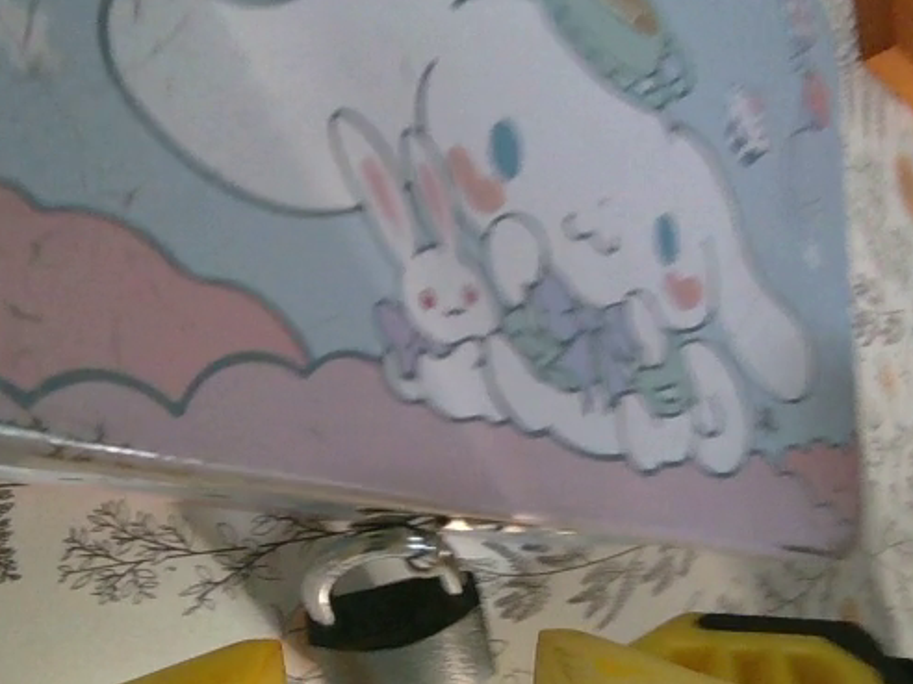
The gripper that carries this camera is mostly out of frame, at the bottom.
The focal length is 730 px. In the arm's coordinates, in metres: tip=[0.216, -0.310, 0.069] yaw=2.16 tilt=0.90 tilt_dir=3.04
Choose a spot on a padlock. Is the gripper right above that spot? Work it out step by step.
Padlock: at (388, 638)
Spot straight below the gripper: (227, 637)
Error right in the picture ≈ 0.017 m
Error up in the picture ≈ 0.001 m
Picture right, in the arm's axes = (cos(yaw), sin(yaw)) = (cos(2.16), sin(2.16)) = (-0.556, 0.831)
Picture up, in the arm's axes = (-sin(yaw), cos(yaw)) = (-0.831, -0.556)
Move = error right * picture right + error up * picture up = 0.017 * (-0.556, 0.831) + 0.001 * (-0.831, -0.556) = (-0.010, 0.014) m
Target = tip + move = (0.216, -0.310) + (-0.010, 0.014) = (0.206, -0.296) m
Length of the move = sqrt((-0.010)^2 + 0.014^2) = 0.017 m
Lined up (within 0.02 m)? 0.017 < 0.02, so yes
